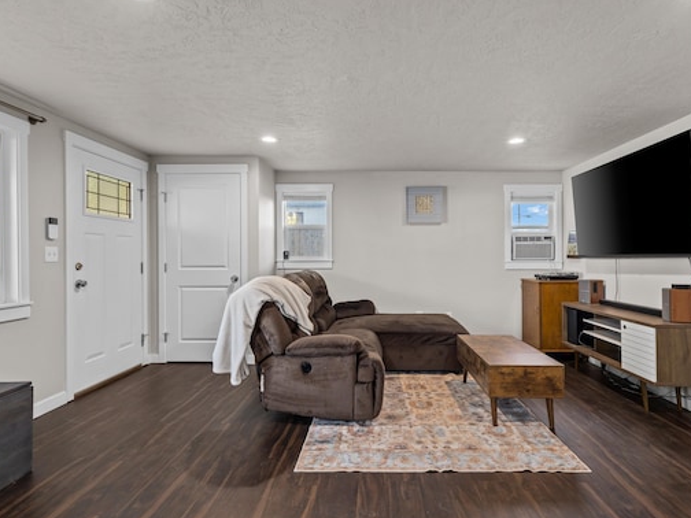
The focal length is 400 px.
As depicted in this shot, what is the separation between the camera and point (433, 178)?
17.0 feet

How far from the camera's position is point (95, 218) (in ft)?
12.1

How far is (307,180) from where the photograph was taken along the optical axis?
5215 mm

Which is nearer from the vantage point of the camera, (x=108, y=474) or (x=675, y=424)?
(x=108, y=474)

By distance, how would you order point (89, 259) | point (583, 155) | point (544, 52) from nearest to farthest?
point (544, 52) → point (89, 259) → point (583, 155)

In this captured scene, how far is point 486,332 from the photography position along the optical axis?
202 inches

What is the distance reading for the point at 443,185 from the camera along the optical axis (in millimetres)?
5159

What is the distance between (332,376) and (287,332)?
0.46 metres

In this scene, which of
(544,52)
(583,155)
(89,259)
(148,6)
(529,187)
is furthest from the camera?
(529,187)

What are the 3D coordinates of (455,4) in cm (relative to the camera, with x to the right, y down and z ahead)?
(48, -110, 170)

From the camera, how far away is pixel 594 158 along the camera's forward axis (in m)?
4.40

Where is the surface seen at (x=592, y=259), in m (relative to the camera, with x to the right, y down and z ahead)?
(2.80, 0.01, 4.40)

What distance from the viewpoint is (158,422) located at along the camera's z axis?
2.92 m

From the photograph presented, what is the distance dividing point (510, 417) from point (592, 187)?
2.50m

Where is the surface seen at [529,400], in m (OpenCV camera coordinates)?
(1.50, 1.15, 3.20)

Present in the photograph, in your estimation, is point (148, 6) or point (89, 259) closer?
point (148, 6)

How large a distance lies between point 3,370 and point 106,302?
45.3 inches

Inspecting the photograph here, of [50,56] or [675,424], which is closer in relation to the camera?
[50,56]

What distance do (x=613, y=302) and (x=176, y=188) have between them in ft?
15.5

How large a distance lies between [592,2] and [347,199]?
370cm

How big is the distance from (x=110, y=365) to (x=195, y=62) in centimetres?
301

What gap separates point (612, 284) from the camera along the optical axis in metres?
4.03

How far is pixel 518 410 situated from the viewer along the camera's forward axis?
2989 mm
